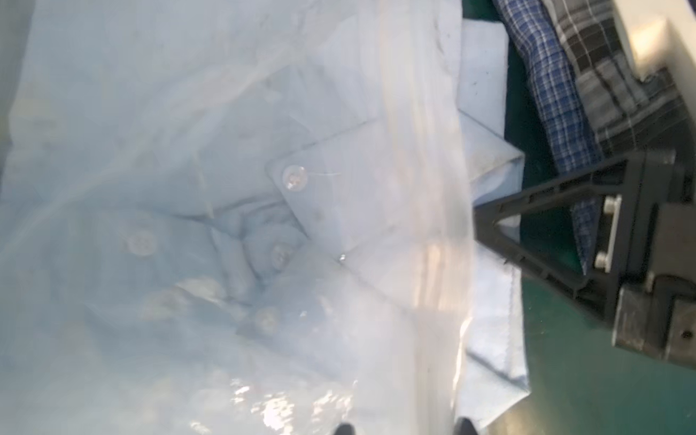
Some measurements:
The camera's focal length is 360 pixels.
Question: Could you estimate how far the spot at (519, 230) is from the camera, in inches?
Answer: The depth is 7.6 inches.

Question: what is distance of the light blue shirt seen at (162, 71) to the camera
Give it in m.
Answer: Roughly 0.174 meters from the viewpoint.

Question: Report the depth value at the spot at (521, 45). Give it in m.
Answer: Close to 0.180 meters.

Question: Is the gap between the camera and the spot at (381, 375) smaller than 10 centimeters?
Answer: no

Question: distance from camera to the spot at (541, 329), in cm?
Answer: It's 19.1 centimeters away.

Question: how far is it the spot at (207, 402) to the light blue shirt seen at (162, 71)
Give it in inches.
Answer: It's about 5.5 inches.

